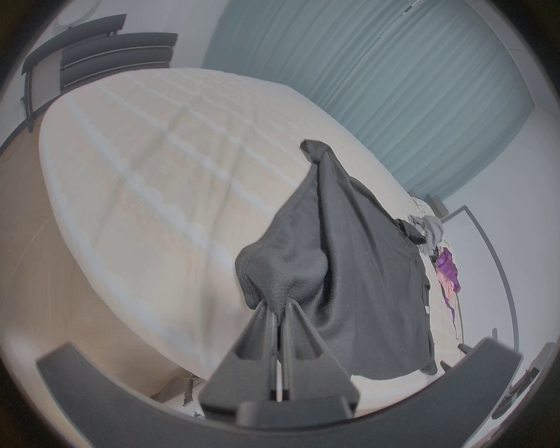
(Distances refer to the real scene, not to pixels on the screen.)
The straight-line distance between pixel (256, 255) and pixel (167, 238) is 3.0 inches.
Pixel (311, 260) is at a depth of 5.8 inches.
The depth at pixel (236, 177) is 6.8 inches.
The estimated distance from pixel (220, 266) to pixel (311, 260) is 3.4 inches.
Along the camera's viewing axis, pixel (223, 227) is 5.3 inches out.
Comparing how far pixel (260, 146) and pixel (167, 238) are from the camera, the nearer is pixel (167, 238).
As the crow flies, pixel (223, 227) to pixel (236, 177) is 2.8 inches.
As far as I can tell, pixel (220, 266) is 4.6 inches from the camera.
